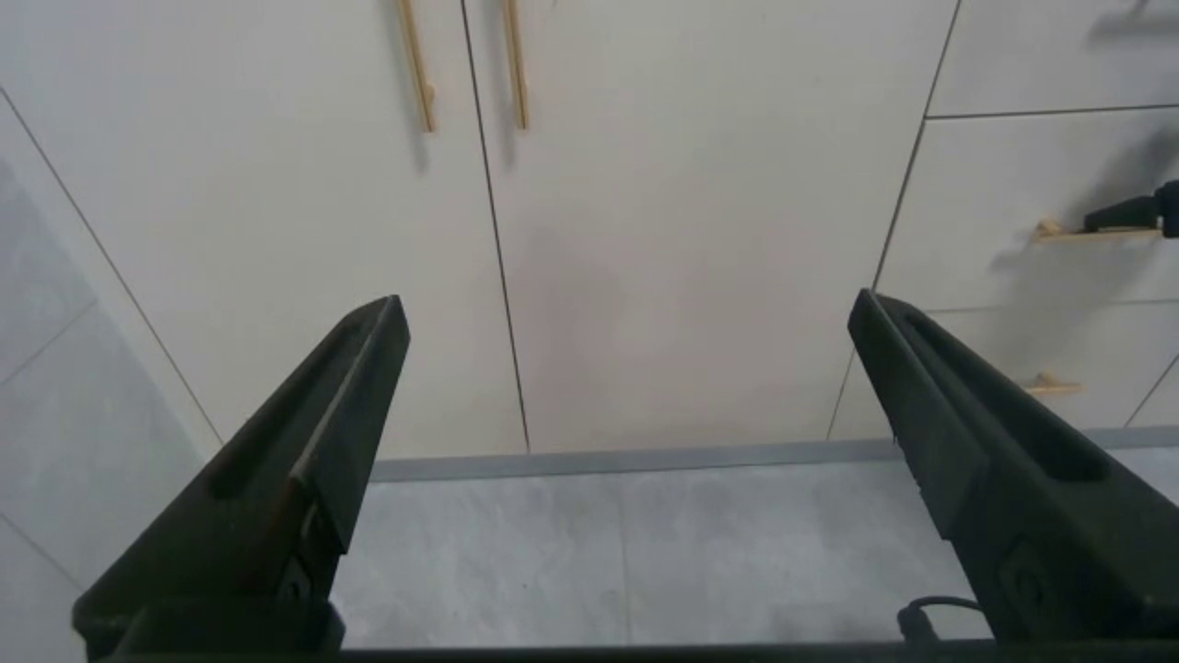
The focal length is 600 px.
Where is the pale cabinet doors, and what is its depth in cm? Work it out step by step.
Position in the image: (700, 221)
Opposite edges: (501, 225), (887, 225)
Apparent size = 887 − 501 = 386 px
Actual size ≈ 40.2 cm
Depth = focal length × actual size ÷ apparent size = 600 × 40.2 ÷ 386 = 62.5 cm
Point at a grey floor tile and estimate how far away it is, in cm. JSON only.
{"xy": [645, 553], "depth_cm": 83.1}
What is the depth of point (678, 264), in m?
0.65
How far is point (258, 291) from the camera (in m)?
0.66
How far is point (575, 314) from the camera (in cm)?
68.6
